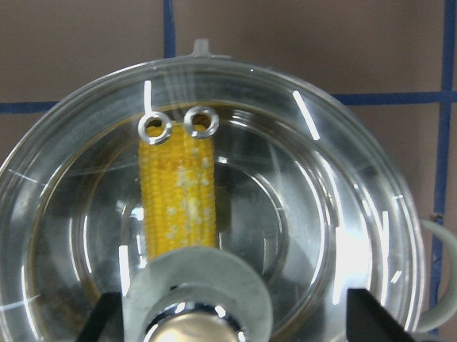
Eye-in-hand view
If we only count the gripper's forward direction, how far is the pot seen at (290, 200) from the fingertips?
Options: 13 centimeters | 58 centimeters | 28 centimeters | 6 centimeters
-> 13 centimeters
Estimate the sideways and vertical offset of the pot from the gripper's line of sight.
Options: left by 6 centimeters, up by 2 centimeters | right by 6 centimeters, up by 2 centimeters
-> right by 6 centimeters, up by 2 centimeters
